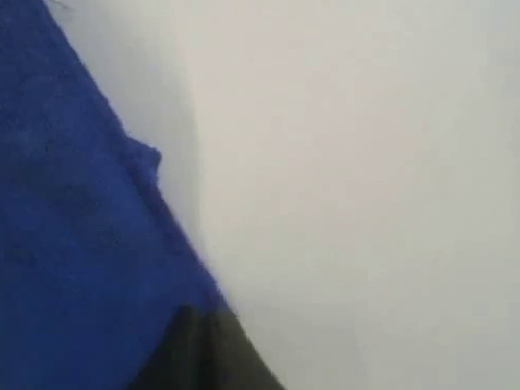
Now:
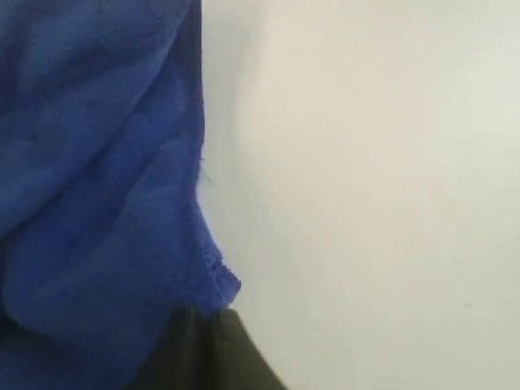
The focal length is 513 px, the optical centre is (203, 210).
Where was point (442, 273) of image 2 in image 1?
[478, 28]
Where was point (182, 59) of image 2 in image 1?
out of view
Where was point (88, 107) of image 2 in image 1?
out of view
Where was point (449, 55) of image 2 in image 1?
out of view
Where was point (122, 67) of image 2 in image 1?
out of view
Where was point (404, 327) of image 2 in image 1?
[435, 141]
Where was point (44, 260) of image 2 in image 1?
out of view
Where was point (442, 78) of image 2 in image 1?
out of view
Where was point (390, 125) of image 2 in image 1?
out of view
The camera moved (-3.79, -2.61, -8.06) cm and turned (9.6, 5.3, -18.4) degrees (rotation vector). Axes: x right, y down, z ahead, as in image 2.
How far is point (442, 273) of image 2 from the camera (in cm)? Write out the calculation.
Match in image 1: (478, 28)
Lens distortion: small
With the camera's turn undone = (478, 28) rotated by (-9.6, -5.3, 18.4) degrees = (440, 205)
Shift in y = 205 - 273 = -68 px
Pixels from centre = 205 - 210 = -5 px
Depth = (focal length * move down - pixels from centre * move ahead) / shift = (513 * (-2.61) - (-5) * (-8.06)) / (-68) = (-1338.93 - 40.3) / (-68) = -1379.23 / (-68) = 20.3 cm
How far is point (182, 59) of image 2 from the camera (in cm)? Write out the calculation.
Match in image 1: out of view, so can't triangulate
Depth ≈ 20.0 cm
